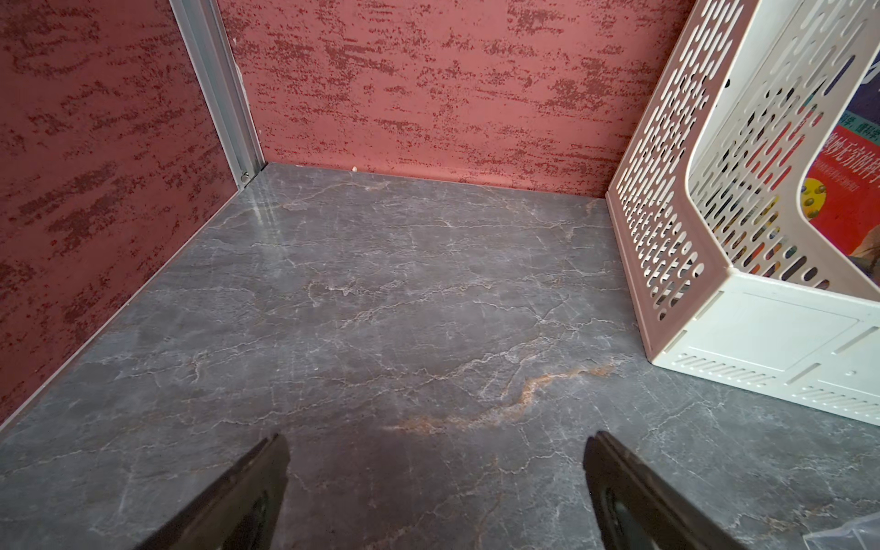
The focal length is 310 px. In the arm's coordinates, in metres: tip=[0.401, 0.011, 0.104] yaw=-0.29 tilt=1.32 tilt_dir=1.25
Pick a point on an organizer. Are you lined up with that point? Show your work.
Organizer: at (759, 308)
Going straight down, the gripper lands at: (421, 526)
Error right in the image ~ 0.195 m
Error up in the image ~ 0.086 m
Image right, in the arm's axes = (cos(yaw), sin(yaw)) = (cos(-0.29), sin(-0.29)) = (0.958, -0.286)
Image up, in the arm's axes = (-sin(yaw), cos(yaw)) = (0.286, 0.958)
Move = error right * image right + error up * image up = 0.195 * (0.958, -0.286) + 0.086 * (0.286, 0.958) = (0.211, 0.027) m
New position = tip + move = (0.401, 0.011) + (0.211, 0.027) = (0.612, 0.038) m
Length of the move = sqrt(0.211**2 + 0.027**2) = 0.213 m
Lined up (within 0.02 m)? 0.213 >= 0.02, so no
